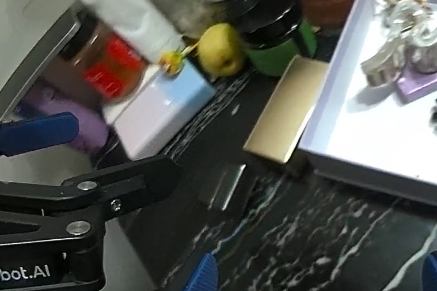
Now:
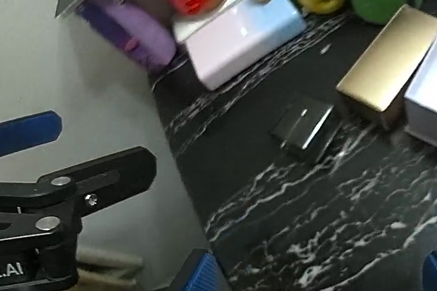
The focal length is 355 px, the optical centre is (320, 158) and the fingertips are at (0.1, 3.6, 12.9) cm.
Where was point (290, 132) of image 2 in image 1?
[215, 194]
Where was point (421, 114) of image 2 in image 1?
[319, 160]
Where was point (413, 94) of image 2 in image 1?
[307, 145]
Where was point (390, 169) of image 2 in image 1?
[307, 211]
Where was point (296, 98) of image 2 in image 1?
[215, 162]
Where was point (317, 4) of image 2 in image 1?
[220, 69]
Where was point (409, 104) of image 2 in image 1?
[307, 153]
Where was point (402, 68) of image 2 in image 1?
[299, 118]
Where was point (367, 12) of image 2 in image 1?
[266, 68]
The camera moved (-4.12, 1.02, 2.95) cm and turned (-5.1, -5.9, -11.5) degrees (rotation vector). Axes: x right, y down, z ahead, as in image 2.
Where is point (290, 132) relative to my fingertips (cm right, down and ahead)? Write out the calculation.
Match in image 1: (215, 194)
Lens distortion: too large to triangulate
Estimated depth ≈ 27.2 cm
Right of the camera = (x - centre x) · depth / focal length = (290 - 320) · 27.2 / 355 = -2.3 cm
Down from the camera = (y - centre y) · depth / focal length = (132 - 158) · 27.2 / 355 = -2.0 cm
Offset = (right, down, depth) - fingertips = (-2.3, -2.0, 27.2) - (0.1, 3.6, 12.9) = (-2.4, -5.6, 14.3) cm
Between the fingers? no
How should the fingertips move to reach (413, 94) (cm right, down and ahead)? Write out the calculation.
Match in image 1: (307, 145)
Lens distortion: small
With the camera's turn undone = (307, 145) rotated by (5.1, 5.9, 11.5) degrees = (349, 115)
Parallax in x = 349 - 413 = -64 px
Pixels from centre = 349 - 320 = 29 px
Depth = (focal length · move right - pixels from centre · move ahead) / parallax = (355 · (-4.12) - 29 · 2.95) / (-64) = (-1462.6 - 85.55) / (-64) = -1548.15 / (-64) = 24.2 cm
Right of the camera ≈ 6.6 cm
Down from the camera ≈ -4.5 cm
Offset = (right, down, depth) - fingertips = (6.6, -4.5, 24.2) - (0.1, 3.6, 12.9) = (6.5, -8.1, 11.3) cm
Between the fingers? no
